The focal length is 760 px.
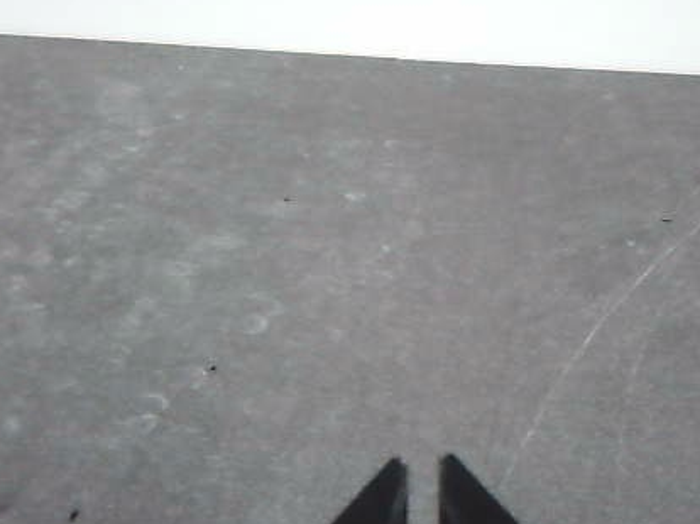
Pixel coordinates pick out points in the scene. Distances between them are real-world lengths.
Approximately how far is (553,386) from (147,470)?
6.41 inches

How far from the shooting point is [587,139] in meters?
0.540

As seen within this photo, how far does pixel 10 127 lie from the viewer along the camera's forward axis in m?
0.540

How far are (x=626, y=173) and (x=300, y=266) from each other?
0.238m

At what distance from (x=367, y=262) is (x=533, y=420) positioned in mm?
135

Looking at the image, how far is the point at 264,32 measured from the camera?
0.689 metres

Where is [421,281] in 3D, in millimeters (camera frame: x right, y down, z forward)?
(36, 10, 381)

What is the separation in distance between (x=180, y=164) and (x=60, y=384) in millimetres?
209

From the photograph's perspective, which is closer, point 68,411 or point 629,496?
point 629,496

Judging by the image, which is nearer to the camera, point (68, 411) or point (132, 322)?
point (68, 411)

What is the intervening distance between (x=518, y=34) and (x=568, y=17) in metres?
0.044

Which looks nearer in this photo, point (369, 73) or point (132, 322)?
point (132, 322)

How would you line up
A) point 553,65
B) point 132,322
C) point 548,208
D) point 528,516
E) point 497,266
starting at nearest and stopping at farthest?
point 528,516 < point 132,322 < point 497,266 < point 548,208 < point 553,65

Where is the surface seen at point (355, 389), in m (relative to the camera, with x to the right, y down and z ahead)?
(0.002, 0.053, 0.312)

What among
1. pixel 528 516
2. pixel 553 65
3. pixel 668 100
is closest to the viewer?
pixel 528 516

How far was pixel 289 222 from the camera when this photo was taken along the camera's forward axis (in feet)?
1.418

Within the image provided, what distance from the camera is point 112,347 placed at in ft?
1.106

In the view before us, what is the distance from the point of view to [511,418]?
297 mm

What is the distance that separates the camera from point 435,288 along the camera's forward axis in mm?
377

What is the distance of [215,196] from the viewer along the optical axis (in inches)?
18.02

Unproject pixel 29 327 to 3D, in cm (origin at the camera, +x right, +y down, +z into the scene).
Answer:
(-14.0, 2.9, 34.9)

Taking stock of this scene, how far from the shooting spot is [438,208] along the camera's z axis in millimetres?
448

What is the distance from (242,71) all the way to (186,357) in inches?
14.68
